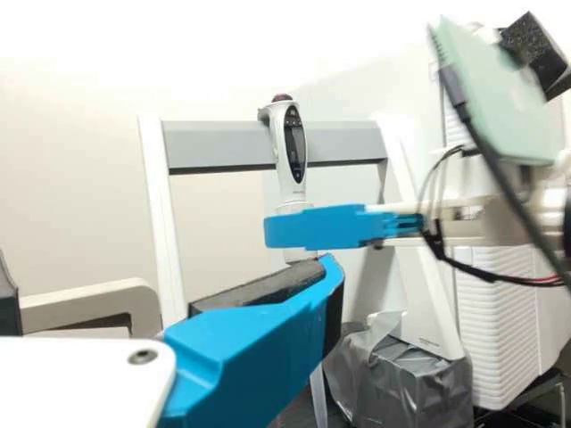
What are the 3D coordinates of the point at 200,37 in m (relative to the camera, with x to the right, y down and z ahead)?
(-0.247, -0.516, 1.139)

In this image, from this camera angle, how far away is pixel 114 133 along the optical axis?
1.087 meters

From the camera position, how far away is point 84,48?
1045 millimetres

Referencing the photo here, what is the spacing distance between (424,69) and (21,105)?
3.291ft

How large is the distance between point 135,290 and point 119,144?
0.886 metres

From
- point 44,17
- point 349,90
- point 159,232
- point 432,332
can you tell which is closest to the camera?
point 159,232

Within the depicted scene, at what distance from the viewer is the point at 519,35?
1.374 ft

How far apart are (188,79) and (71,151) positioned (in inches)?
14.80

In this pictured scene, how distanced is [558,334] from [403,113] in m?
0.398

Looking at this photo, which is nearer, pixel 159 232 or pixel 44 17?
pixel 159 232

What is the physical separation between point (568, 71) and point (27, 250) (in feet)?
3.769

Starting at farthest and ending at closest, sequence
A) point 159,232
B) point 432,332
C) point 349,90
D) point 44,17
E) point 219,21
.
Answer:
point 219,21 > point 44,17 > point 349,90 > point 432,332 > point 159,232

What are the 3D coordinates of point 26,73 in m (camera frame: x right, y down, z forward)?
(-0.660, -0.360, 1.002)

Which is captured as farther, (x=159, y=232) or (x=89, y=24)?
(x=89, y=24)

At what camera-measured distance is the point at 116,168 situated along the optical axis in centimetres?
108.9

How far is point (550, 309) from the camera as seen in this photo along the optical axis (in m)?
0.540

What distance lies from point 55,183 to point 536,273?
1.075 metres

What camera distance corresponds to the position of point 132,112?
1103mm

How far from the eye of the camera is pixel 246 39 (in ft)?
3.894

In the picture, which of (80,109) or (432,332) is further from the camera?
(80,109)

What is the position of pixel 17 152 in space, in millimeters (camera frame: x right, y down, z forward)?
(-680, -158, 999)

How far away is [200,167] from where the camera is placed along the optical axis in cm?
37.9

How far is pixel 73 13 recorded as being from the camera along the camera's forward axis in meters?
1.024
